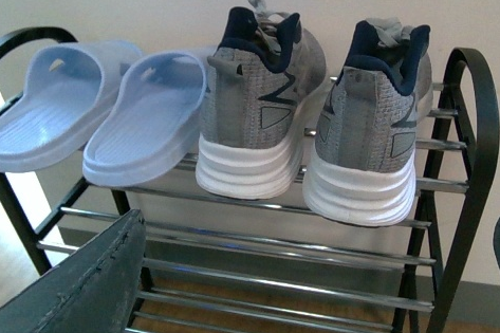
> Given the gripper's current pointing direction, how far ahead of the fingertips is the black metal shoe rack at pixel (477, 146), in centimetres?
16.4 centimetres
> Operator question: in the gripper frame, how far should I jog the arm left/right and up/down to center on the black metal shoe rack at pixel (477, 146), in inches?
right: 4.8 inches and down: 3.2 inches
